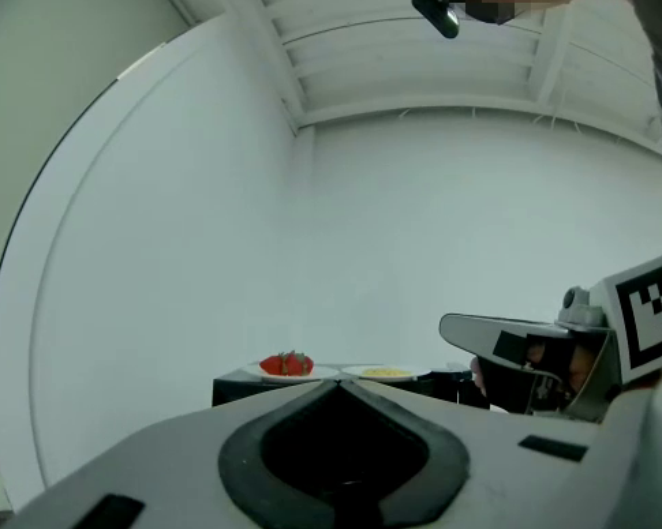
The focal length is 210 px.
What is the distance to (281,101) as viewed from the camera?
1.38 m

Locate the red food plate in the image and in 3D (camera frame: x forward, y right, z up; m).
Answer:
[287,366], at (0.291, -0.068, -0.155)

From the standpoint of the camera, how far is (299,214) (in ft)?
4.16

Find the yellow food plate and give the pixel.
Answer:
(382, 374)

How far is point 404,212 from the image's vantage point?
1149 millimetres

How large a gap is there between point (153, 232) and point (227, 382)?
1.818 feet

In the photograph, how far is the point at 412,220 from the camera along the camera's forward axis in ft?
3.67

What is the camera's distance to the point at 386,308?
99.1cm

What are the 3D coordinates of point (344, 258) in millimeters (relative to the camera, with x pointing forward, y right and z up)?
(1139, 75, 35)

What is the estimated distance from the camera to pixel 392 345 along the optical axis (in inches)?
36.42

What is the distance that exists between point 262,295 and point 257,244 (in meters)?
0.26

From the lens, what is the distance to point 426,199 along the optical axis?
3.747 feet

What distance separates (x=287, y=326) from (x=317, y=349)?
196 mm

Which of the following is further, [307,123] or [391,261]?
[307,123]

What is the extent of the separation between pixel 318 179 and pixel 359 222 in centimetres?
47.6

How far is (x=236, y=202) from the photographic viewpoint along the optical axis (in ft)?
2.96

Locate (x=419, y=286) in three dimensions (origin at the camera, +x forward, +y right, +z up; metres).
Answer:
(0.988, 0.448, -0.111)

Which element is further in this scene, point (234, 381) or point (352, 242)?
point (352, 242)

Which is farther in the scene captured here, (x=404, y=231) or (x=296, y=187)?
(x=296, y=187)
